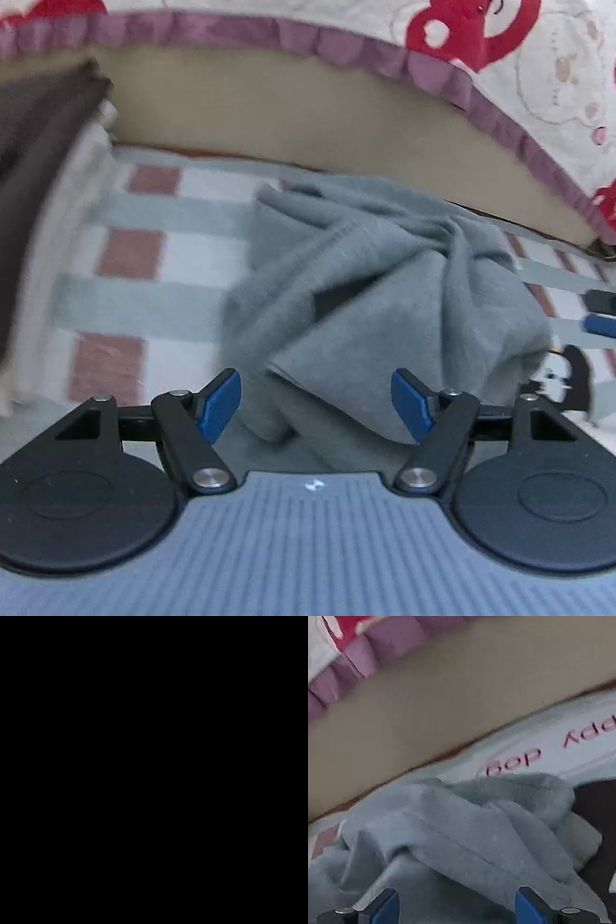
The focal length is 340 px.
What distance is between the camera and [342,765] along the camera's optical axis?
0.55 meters

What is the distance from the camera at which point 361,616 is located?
364 millimetres

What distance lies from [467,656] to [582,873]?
11.26 inches

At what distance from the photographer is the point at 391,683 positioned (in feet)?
1.46

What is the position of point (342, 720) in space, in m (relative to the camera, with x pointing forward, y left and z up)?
(0.490, 0.175, 0.076)

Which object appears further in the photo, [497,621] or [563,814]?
[497,621]

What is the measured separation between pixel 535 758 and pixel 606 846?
0.16m

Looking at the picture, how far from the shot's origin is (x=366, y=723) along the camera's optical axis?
49.2 centimetres

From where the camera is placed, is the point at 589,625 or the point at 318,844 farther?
the point at 318,844

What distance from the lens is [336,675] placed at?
428 millimetres

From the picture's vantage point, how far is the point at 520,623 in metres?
0.38

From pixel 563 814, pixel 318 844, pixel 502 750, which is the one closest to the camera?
pixel 563 814

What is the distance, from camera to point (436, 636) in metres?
0.39

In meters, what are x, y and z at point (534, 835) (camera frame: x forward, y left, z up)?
(0.244, -0.052, -0.047)

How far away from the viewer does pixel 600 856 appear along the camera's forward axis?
277 millimetres

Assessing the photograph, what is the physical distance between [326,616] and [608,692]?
363 mm

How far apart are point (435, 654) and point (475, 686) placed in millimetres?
68

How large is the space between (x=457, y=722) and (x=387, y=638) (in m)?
0.16

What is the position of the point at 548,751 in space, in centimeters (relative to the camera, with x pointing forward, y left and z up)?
(40.5, -10.3, 2.4)

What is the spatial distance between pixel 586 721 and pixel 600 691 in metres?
0.06

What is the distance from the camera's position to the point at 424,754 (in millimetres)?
528

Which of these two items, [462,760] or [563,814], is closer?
[563,814]

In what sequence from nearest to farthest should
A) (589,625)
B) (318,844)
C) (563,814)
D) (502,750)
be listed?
1. (563,814)
2. (589,625)
3. (502,750)
4. (318,844)
